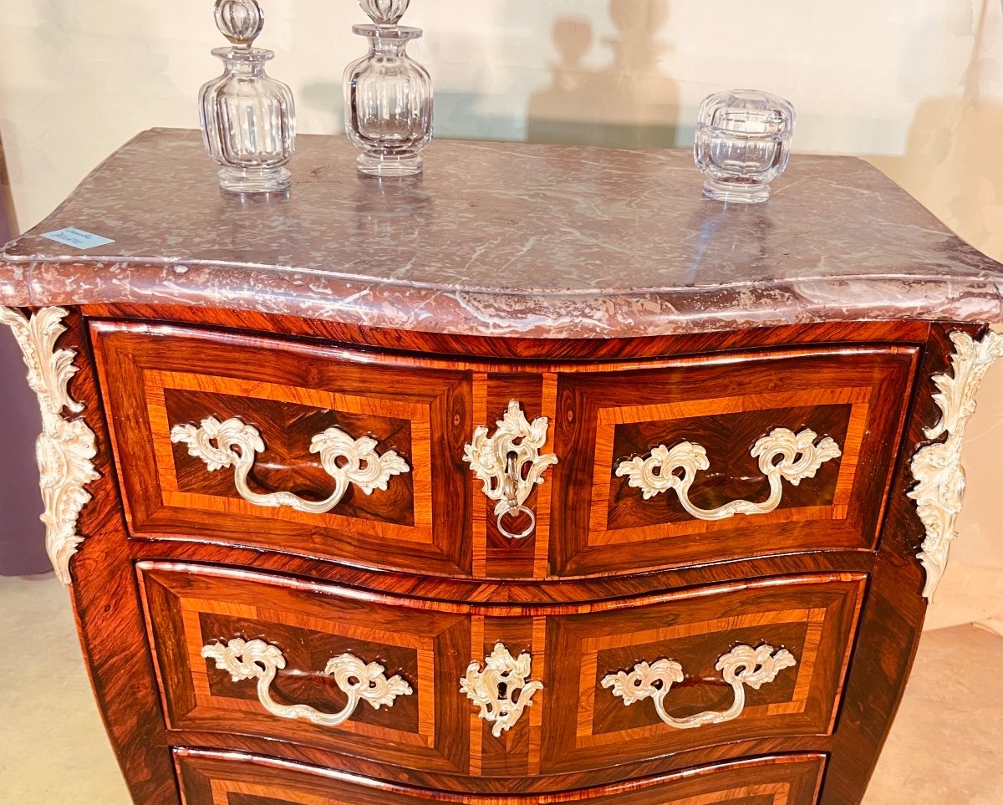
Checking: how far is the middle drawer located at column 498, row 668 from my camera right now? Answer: Looking through the camera, the middle drawer located at column 498, row 668 is about 1.266m away.
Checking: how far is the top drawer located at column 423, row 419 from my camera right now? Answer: Looking through the camera, the top drawer located at column 423, row 419 is about 1.164m away.
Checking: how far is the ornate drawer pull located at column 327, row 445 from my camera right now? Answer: Looking through the camera, the ornate drawer pull located at column 327, row 445 is about 1.180m away.
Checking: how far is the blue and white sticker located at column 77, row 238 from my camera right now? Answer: Looking through the camera, the blue and white sticker located at column 77, row 238 is about 1.170m away.
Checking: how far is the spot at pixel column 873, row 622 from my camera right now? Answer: Looking through the camera, the spot at pixel column 873, row 622 is about 1.297m away.
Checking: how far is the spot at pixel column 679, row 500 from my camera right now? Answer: Looking through the camera, the spot at pixel column 679, row 500 is about 1.206m away.
